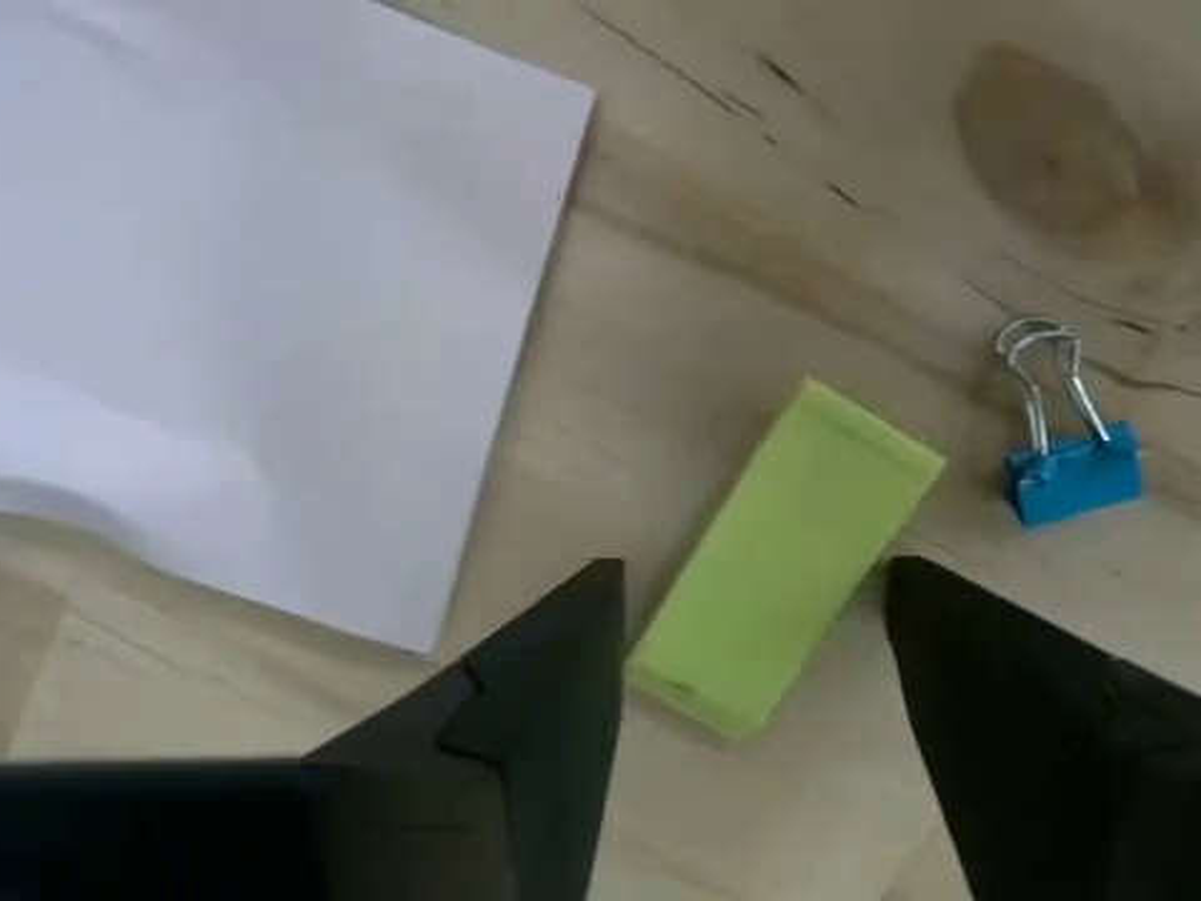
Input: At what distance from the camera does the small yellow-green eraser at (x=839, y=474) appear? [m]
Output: 0.099 m.
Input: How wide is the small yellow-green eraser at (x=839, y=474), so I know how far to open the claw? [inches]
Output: 0.8 in.
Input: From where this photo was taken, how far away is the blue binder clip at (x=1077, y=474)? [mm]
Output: 98 mm.
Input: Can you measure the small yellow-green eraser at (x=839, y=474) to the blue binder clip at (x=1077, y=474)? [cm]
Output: 2.9 cm.
